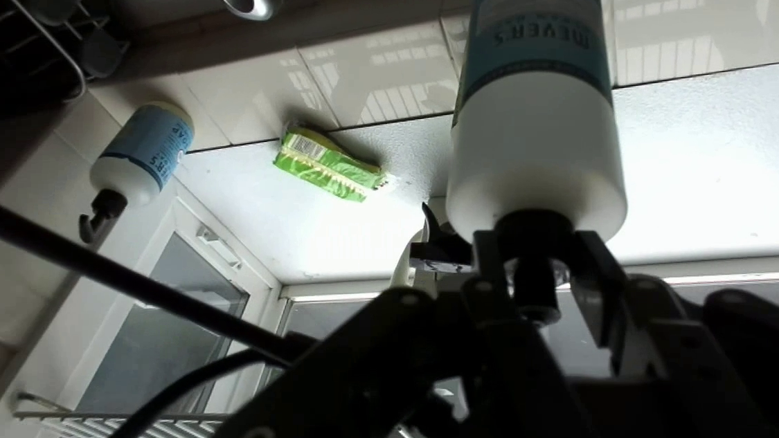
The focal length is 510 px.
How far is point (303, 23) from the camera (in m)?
0.54
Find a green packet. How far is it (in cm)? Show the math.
Location: (329, 163)
Edge pixels: (281, 141), (377, 188)
Size in the image = √((377 - 281)² + (188 - 141)²) = 107 px
Physical size ≈ 12.7 cm
Distance = focal length · physical size / size in the image = 510 · 12.7 / 107 = 60.5 cm
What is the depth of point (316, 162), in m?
0.60
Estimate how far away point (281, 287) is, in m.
0.89
